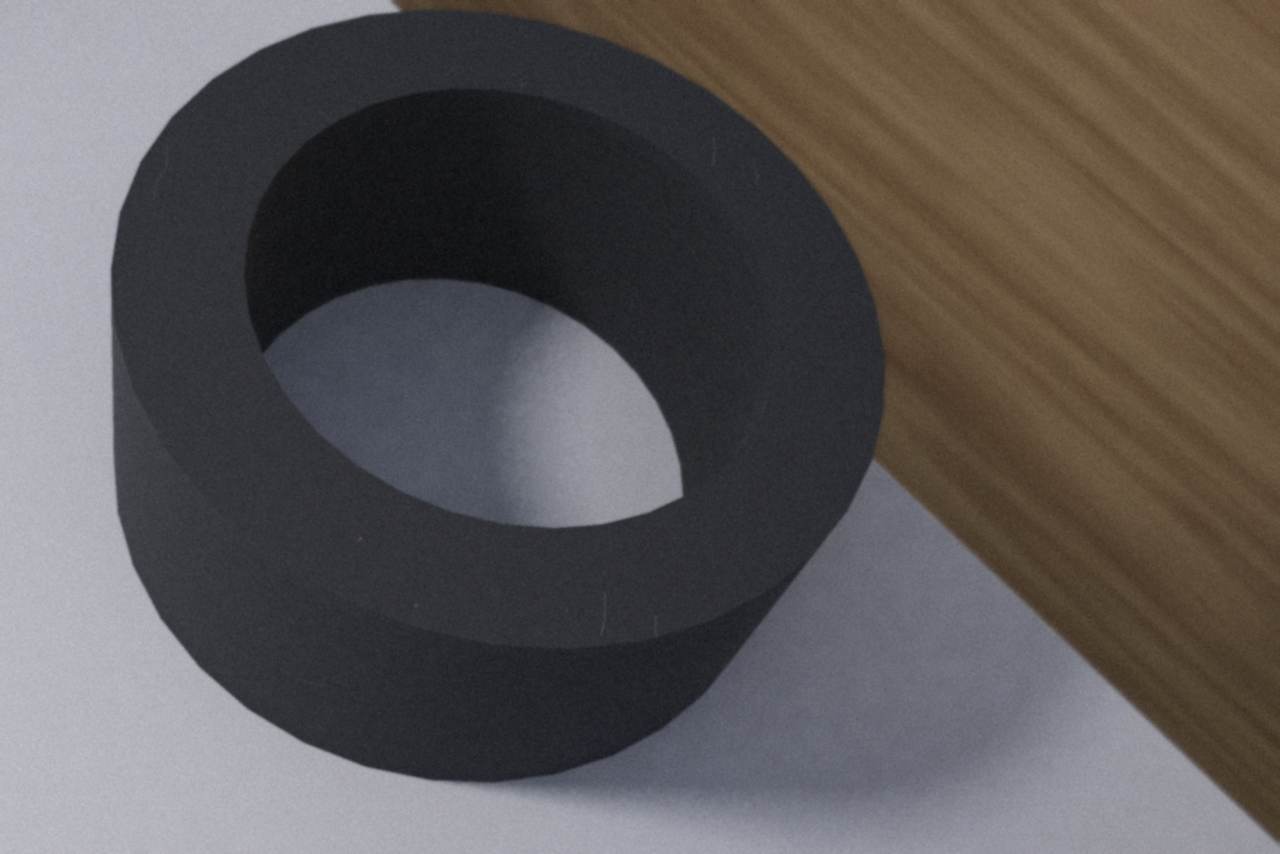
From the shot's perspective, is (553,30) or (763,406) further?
(553,30)

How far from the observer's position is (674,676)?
212 millimetres

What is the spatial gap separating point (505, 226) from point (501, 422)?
0.033 meters

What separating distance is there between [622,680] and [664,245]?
0.261ft

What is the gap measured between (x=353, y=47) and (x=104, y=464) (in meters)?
0.075

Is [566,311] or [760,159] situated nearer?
[760,159]

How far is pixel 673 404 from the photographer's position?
26.7 cm

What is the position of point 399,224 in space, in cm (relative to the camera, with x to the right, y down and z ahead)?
(-4.0, -3.4, 25.8)

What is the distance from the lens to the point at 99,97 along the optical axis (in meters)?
0.276

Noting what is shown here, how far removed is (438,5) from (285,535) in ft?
2.298

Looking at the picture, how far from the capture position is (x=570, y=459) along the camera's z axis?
10.31 inches

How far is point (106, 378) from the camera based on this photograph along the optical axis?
9.69 inches

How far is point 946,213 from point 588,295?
16.88 inches

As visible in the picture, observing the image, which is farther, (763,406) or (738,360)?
(738,360)

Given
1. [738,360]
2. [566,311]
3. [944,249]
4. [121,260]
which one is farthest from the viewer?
[944,249]

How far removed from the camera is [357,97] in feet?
0.747

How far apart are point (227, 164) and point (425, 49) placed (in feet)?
0.129

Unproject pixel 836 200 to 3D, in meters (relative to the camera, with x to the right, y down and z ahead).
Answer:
(0.091, -0.104, 0.711)

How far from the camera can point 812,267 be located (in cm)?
23.4

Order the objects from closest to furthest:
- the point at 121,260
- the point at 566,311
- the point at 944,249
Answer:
the point at 121,260
the point at 566,311
the point at 944,249

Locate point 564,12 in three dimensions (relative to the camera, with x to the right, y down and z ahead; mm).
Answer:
(-38, -208, 773)

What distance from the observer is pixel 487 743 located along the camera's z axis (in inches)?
8.43

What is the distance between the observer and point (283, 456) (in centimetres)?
19.3
